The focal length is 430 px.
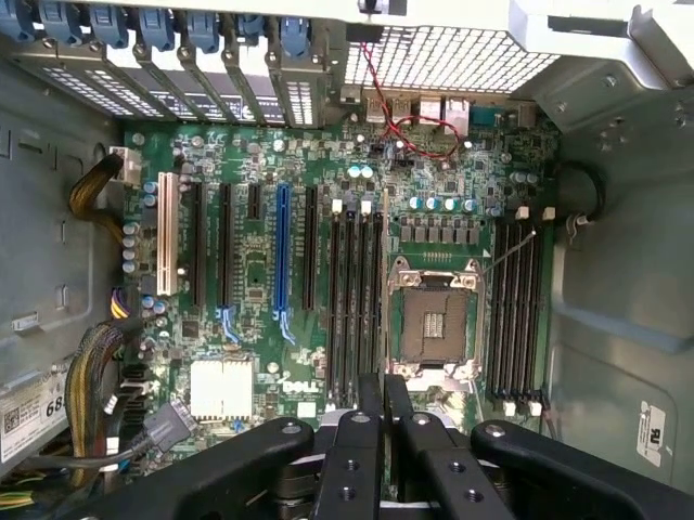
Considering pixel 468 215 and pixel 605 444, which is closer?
pixel 605 444

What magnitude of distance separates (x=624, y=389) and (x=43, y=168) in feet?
1.18

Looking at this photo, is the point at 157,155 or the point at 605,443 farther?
the point at 157,155

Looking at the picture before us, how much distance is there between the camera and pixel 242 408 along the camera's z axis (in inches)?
12.38

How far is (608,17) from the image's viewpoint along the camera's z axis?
18.5 centimetres

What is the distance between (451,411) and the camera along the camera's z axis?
33.2 cm

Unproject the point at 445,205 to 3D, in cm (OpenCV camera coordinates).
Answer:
(7.4, -4.5, 31.9)

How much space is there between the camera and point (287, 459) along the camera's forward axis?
0.312 ft

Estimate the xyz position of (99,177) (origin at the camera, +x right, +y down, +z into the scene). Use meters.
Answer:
(-0.141, -0.050, 0.242)

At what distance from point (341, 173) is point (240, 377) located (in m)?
0.17

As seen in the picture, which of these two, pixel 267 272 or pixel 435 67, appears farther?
pixel 267 272

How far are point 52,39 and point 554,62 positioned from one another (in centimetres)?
25.0

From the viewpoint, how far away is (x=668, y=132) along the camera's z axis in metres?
0.23

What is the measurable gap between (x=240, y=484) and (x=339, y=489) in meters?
0.02

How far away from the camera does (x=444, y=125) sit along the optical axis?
0.29m

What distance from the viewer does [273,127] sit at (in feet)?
1.02

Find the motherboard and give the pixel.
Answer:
(261, 261)

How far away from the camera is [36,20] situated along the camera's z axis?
7.52 inches
